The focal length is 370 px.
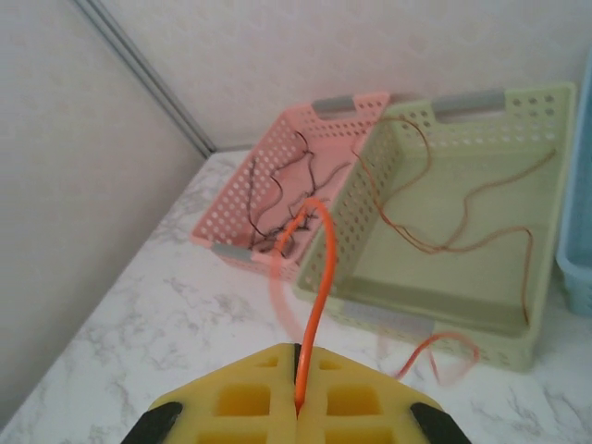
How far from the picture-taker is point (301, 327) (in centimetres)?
43.0

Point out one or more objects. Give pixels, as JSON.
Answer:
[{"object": "orange cable", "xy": [329, 263]}]

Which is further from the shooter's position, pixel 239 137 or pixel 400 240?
pixel 239 137

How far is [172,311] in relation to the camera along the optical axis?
22.22 inches

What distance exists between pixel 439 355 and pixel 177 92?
740 millimetres

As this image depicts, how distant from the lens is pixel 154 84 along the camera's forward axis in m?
0.79

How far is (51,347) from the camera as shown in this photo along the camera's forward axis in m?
0.68

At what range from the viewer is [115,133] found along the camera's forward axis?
0.75 metres

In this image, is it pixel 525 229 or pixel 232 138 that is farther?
pixel 232 138

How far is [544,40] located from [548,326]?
0.33 meters

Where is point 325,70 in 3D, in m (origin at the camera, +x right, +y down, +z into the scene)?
(0.046, -0.244, 0.577)

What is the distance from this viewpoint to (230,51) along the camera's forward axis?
2.069 feet

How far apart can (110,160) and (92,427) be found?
0.49 m

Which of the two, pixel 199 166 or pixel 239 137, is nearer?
pixel 239 137

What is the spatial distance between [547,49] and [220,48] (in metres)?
0.49

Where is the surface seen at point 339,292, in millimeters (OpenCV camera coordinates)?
(51, 79, 423)

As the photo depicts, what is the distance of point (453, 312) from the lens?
35.2 cm

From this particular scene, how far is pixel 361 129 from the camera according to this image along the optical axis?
0.57 m
